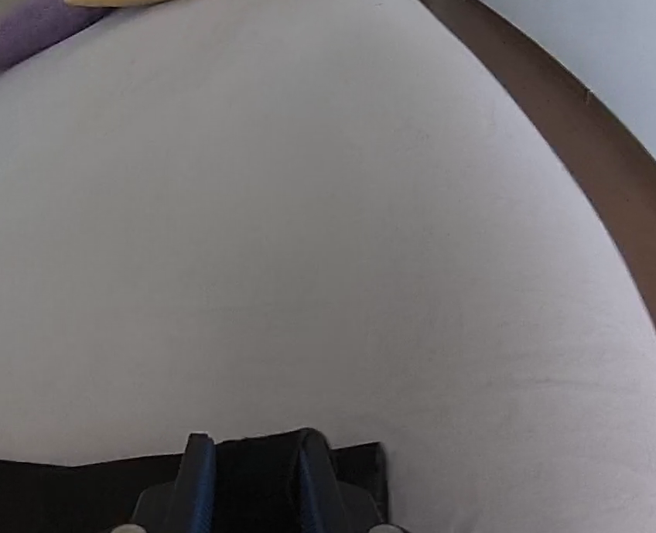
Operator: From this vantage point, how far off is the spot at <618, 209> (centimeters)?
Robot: 102.4
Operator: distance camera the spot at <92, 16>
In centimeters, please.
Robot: 76.7
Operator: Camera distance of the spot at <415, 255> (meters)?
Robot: 0.203
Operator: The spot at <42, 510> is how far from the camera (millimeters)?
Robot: 133
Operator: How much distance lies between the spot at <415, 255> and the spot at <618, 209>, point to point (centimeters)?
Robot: 108.2
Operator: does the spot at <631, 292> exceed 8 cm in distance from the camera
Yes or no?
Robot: yes
